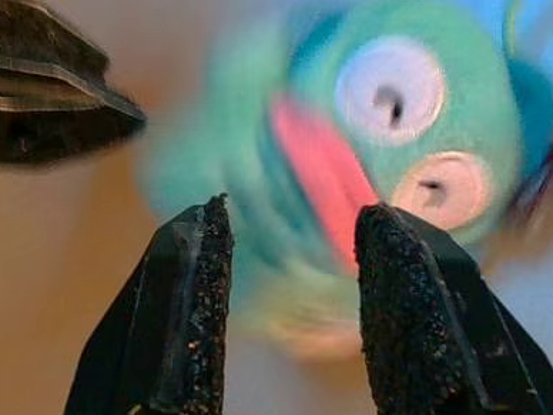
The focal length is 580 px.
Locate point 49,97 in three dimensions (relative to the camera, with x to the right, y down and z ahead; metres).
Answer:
(-0.051, -0.025, 0.125)

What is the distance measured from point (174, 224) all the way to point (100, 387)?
3.2 centimetres

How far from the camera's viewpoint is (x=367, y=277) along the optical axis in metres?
0.106

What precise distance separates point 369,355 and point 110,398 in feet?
0.157

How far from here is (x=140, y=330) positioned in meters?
0.076

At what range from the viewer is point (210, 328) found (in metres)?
0.079

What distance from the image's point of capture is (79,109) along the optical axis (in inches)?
5.16

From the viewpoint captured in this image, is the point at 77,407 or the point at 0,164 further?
the point at 0,164

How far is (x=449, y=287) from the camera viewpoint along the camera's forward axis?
8.2 centimetres

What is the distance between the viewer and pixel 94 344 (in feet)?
0.253

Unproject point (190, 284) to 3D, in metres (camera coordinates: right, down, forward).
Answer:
(-0.012, 0.011, 0.082)

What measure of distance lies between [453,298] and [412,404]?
15mm

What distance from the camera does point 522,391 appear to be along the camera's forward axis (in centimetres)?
7.1

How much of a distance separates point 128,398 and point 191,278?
19 mm

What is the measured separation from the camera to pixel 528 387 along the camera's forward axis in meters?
0.072

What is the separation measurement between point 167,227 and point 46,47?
0.203ft

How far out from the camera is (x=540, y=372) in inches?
2.96

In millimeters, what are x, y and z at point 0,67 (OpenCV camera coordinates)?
(-59, -30, 119)
